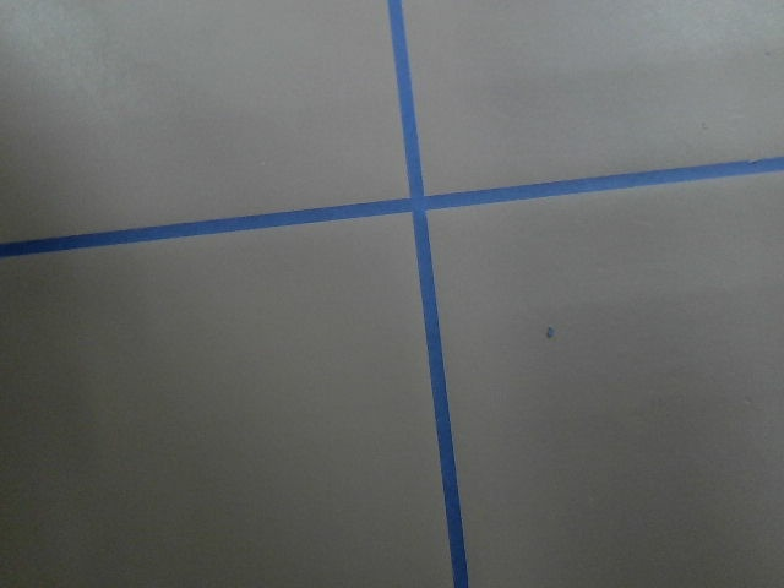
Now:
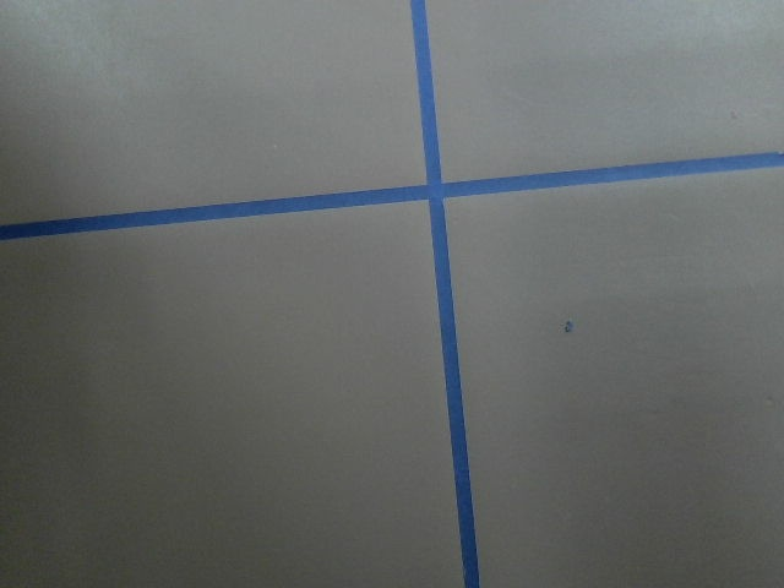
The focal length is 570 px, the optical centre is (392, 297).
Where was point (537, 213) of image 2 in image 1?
[516, 223]
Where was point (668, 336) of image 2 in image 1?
[645, 339]
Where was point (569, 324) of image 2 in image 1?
[550, 329]
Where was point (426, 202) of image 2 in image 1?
[410, 214]
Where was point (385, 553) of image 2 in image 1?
[375, 555]
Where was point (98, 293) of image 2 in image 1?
[95, 308]
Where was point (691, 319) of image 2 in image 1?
[668, 322]
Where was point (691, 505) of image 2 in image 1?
[672, 503]
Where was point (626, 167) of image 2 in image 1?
[601, 177]
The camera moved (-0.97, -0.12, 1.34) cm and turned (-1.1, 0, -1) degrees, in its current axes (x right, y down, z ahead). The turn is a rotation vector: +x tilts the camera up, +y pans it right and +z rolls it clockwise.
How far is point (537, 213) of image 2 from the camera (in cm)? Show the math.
Same point in image 1: (516, 223)
Lens distortion: small
Without the rotation = (516, 223) rotated by (1.1, 0, 1) degrees = (518, 214)
Shift in x = 518 − 537 = -19 px
Pixels from centre = 518 − 392 = 126 px
Depth = (focal length × move right − pixels from centre × move ahead) / shift = (570 × (-0.97) − 126 × 1.34) / (-19) = (-552.9 − 168.84) / (-19) = -721.74 / (-19) = 38.0 cm
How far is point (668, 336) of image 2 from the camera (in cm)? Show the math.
Same point in image 1: (645, 339)
Lens distortion: small
Without the rotation = (645, 339) rotated by (1.1, 0, 1) degrees = (644, 332)
Shift in x = 644 − 668 = -24 px
Pixels from centre = 644 − 392 = 252 px
Depth = (focal length × move right − pixels from centre × move ahead) / shift = (570 × (-0.97) − 252 × 1.34) / (-24) = (-552.9 − 337.68) / (-24) = -890.58 / (-24) = 37.1 cm
